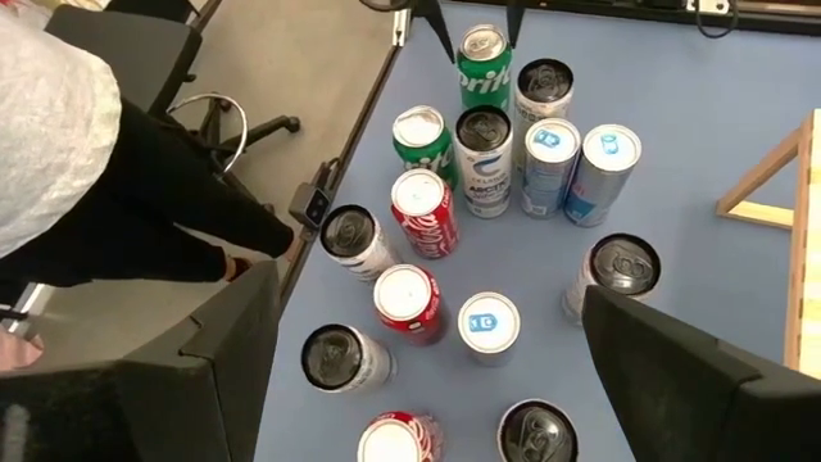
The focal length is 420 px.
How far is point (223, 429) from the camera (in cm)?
7.3
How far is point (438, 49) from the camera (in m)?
0.663
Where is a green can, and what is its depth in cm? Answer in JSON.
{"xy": [485, 51], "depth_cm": 48.2}
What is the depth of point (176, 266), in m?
0.986
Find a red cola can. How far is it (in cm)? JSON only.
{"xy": [420, 191], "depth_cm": 43.0}
